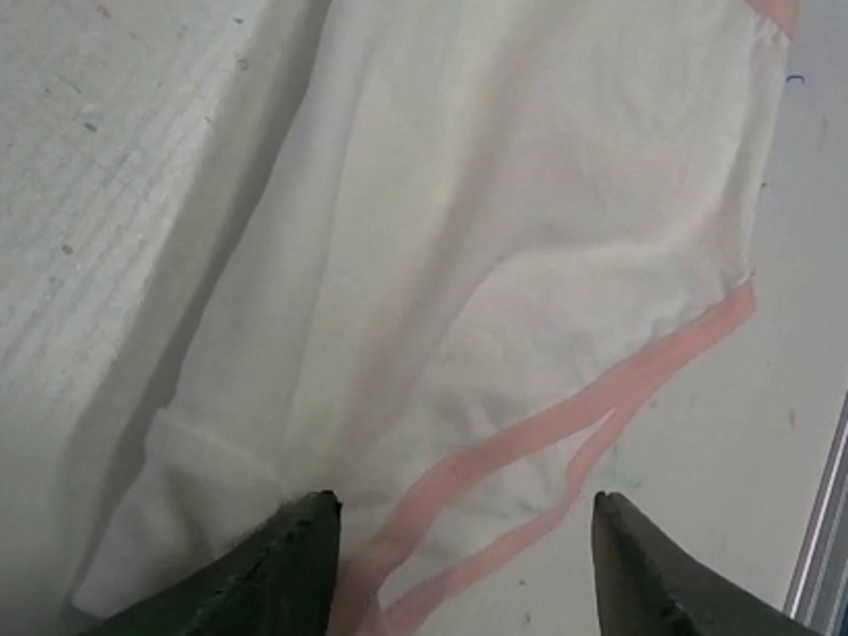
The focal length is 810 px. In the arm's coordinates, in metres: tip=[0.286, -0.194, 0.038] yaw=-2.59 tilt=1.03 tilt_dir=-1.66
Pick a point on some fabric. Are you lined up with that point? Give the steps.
Fabric: pixel (495, 241)
Going straight down, the gripper lands at: (381, 482)
Error right in the picture ≈ 0.033 m
Error up in the picture ≈ 0.051 m
Picture right, in the arm's axes = (cos(yaw), sin(yaw)) = (cos(-2.59), sin(-2.59)) = (-0.852, -0.524)
Picture up, in the arm's axes = (-sin(yaw), cos(yaw)) = (0.524, -0.852)
Move = error right × picture right + error up × picture up = 0.033 × (-0.852, -0.524) + 0.051 × (0.524, -0.852) = (-0.001, -0.061) m
Target = tip + move = (0.286, -0.194) + (-0.001, -0.061) = (0.285, -0.255) m
Distance to move = √((-0.001)² + (-0.061)²) = 0.061 m
Lined up (within 0.02 m)? 0.061 ≥ 0.02, so no
